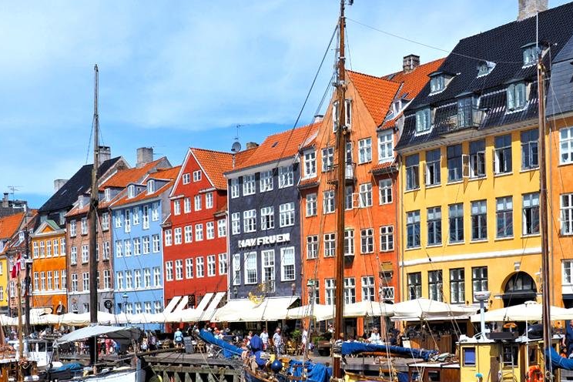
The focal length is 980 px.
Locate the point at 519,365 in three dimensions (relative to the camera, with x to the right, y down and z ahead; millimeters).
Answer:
(6360, 4762, 26588)

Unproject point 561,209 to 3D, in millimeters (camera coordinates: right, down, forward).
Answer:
(12297, 840, 43566)

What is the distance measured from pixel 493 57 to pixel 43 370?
27.3 meters

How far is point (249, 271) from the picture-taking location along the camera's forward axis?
63.1 meters

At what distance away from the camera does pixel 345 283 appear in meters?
54.7

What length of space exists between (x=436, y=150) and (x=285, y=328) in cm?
1448

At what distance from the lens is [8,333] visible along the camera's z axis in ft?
238

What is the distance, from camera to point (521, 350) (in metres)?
26.7

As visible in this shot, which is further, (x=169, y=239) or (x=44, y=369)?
(x=169, y=239)

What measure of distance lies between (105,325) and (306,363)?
2083 centimetres

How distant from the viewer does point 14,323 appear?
2715 inches

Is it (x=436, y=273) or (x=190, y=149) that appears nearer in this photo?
(x=436, y=273)

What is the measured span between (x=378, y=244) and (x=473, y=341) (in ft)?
85.5

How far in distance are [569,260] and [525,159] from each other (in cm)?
516

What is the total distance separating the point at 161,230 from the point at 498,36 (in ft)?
106

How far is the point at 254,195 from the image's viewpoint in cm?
6298

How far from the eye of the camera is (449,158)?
49120 mm

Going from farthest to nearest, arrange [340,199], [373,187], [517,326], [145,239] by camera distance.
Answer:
[145,239]
[373,187]
[517,326]
[340,199]

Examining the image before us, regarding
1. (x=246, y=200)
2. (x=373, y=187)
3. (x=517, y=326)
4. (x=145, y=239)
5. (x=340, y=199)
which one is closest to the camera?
(x=340, y=199)

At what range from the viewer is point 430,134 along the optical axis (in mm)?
49951

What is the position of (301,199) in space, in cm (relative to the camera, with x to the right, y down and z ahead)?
(90, 53, 5872)

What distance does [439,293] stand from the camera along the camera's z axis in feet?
161

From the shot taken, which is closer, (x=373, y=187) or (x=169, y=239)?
(x=373, y=187)
